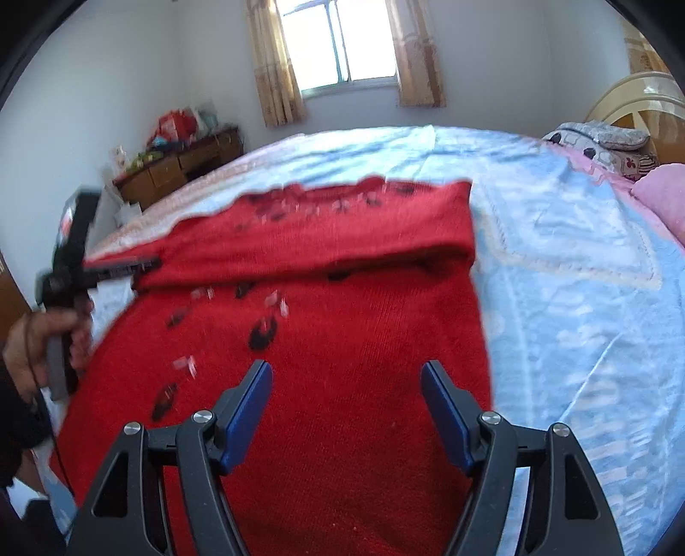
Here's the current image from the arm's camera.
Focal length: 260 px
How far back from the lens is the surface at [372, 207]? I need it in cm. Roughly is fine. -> 27cm
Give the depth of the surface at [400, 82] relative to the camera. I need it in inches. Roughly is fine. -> 52in
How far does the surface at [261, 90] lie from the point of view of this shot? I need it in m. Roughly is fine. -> 1.54m
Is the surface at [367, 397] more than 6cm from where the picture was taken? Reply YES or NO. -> YES
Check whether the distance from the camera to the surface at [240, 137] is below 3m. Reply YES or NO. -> YES
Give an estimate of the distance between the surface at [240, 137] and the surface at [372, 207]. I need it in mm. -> 2321mm
